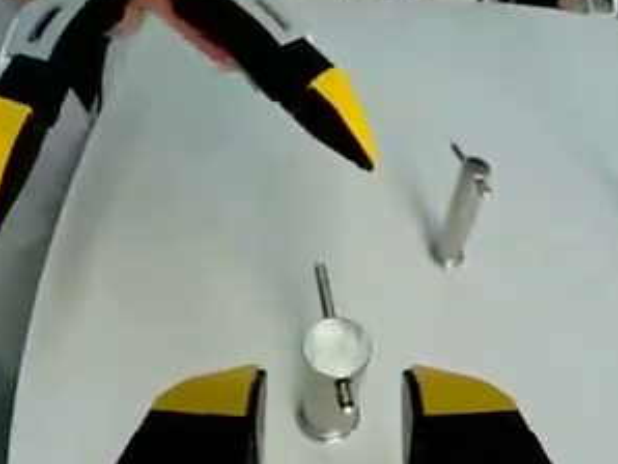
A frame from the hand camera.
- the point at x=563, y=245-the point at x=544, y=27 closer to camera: point at x=563, y=245
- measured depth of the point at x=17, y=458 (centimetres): 14
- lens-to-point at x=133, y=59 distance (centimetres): 40
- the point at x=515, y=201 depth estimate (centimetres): 26
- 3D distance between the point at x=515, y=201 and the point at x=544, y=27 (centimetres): 40
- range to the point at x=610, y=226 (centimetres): 24
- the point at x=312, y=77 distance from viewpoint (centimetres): 19
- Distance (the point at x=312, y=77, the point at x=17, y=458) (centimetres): 22
